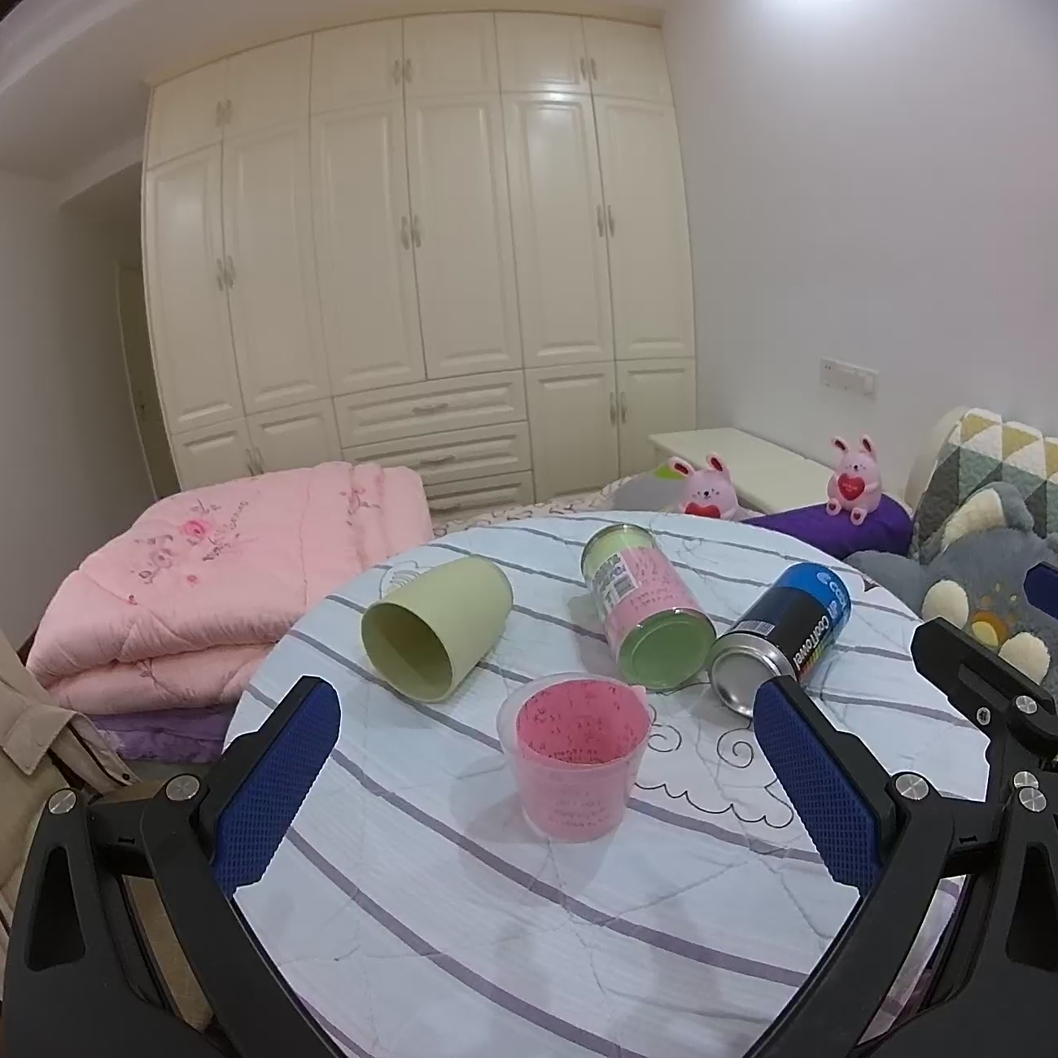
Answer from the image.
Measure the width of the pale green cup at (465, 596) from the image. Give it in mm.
About 71 millimeters
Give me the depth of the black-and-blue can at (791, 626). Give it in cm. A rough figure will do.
About 27 centimeters
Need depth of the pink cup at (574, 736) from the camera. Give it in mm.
About 244 millimeters
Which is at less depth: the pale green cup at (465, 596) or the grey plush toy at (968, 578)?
The pale green cup
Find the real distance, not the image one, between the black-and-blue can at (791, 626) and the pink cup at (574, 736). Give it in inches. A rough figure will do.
About 6 inches
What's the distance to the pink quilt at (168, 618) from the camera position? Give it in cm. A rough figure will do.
About 70 centimeters
